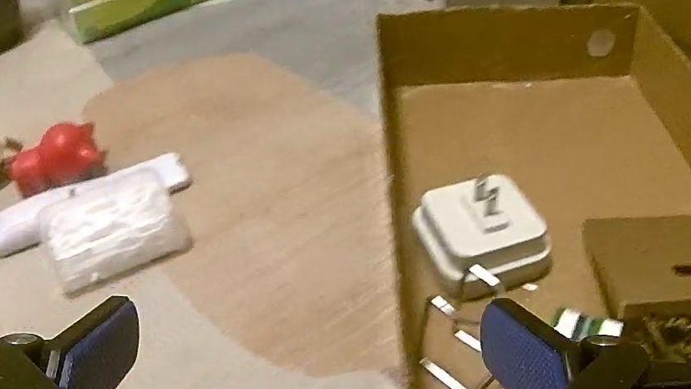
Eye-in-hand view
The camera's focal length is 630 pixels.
The real width of the white plug adapter at (480, 221) is roughly 63 mm.
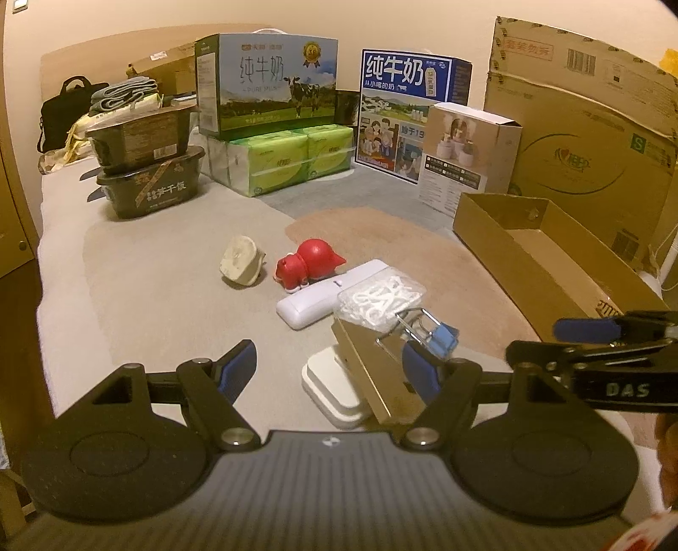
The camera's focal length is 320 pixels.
The real width of the red toy at (314, 261) is roughly 37 mm.
